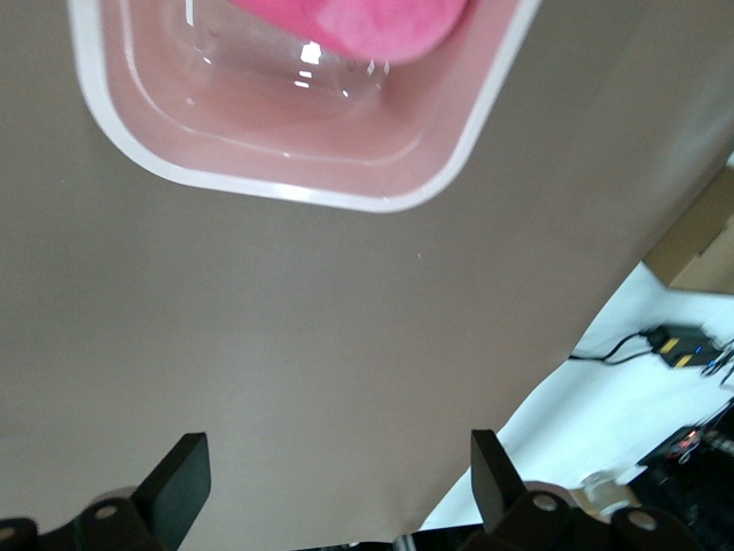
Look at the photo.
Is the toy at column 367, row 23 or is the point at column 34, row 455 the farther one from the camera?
The point at column 34, row 455
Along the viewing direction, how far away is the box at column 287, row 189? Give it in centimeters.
29.3 centimeters
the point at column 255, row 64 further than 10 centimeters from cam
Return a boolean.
True
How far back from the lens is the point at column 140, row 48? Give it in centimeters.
31.2 centimeters
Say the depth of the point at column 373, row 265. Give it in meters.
0.548 meters
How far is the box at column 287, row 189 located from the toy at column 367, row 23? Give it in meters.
0.131 meters
